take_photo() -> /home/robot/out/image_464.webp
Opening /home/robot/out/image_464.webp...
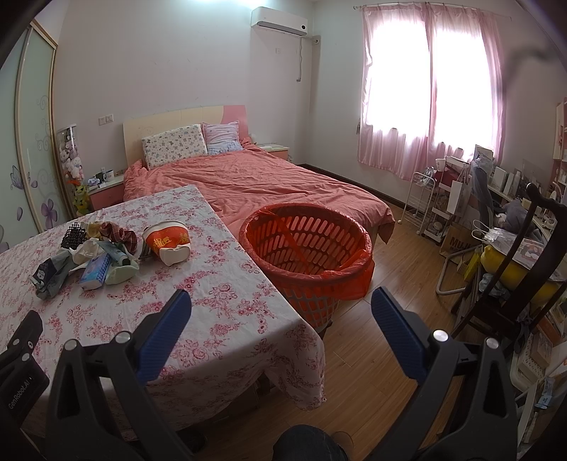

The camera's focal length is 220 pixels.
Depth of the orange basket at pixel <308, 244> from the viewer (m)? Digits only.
0.61
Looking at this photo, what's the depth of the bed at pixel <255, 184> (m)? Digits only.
1.44
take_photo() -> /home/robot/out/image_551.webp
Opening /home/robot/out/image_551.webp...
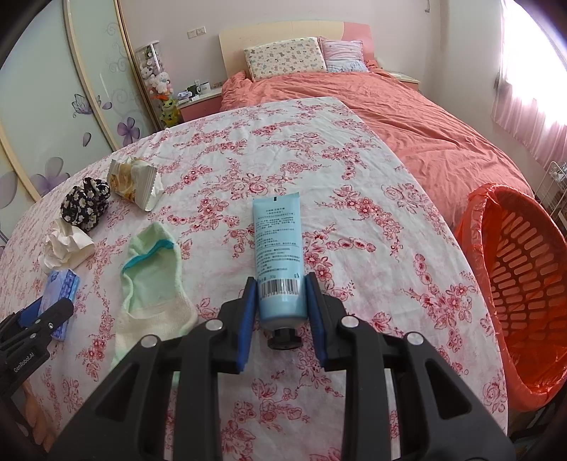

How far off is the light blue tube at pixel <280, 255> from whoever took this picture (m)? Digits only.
0.12
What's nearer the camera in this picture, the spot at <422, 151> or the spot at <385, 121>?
spot at <422, 151>
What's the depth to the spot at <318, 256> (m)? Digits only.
0.14
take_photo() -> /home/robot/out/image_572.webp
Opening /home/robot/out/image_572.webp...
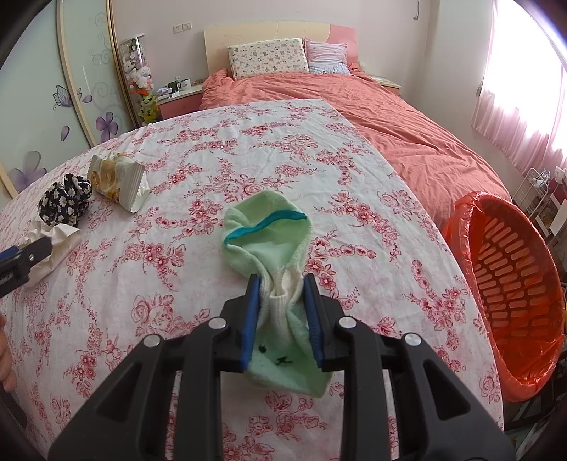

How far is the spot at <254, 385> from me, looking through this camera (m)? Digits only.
0.09
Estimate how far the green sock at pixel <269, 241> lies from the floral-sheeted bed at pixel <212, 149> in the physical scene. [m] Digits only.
0.16
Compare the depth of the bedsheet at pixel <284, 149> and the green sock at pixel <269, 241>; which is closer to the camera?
green sock
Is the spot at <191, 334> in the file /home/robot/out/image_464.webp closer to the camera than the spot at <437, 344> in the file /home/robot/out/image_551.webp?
no
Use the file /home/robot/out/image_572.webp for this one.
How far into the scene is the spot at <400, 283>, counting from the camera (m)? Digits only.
0.13
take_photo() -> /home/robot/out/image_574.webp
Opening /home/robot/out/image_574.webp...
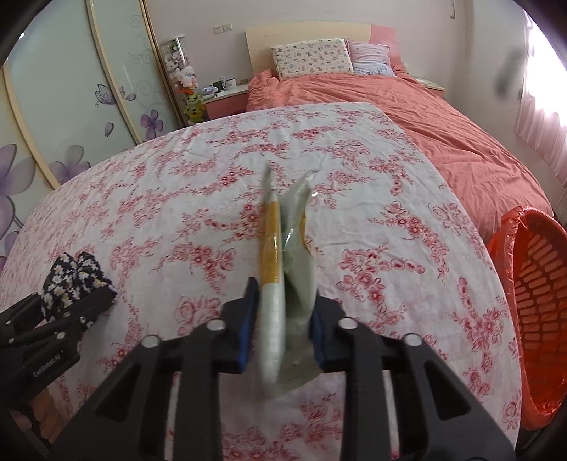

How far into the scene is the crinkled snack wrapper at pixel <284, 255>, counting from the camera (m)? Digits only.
0.11
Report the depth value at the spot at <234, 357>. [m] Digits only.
0.06
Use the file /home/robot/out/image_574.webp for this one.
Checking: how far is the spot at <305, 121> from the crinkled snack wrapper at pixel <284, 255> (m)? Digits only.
0.25
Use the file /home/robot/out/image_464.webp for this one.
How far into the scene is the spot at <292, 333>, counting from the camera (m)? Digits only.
0.26
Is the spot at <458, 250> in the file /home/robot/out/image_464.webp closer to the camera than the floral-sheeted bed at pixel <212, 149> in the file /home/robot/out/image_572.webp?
no
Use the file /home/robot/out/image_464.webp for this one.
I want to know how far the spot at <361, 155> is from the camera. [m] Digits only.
2.55
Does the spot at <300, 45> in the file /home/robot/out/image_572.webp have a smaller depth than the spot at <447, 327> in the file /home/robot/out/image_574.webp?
no
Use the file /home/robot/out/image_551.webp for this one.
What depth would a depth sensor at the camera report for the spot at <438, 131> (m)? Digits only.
0.75
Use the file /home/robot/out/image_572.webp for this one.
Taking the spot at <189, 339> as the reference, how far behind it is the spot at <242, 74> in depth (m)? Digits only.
1.37
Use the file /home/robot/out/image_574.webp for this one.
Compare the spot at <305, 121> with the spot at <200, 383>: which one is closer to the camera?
spot at <200, 383>
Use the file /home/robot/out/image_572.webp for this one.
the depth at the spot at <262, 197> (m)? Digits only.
0.15
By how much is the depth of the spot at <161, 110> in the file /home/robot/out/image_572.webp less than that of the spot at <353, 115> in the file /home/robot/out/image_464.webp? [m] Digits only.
1.03
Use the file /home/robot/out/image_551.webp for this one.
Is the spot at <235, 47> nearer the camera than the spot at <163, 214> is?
no
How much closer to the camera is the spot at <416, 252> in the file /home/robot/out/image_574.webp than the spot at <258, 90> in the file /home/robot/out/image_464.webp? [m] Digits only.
2.31
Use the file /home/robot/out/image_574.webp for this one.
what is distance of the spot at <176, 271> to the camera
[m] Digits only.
0.15
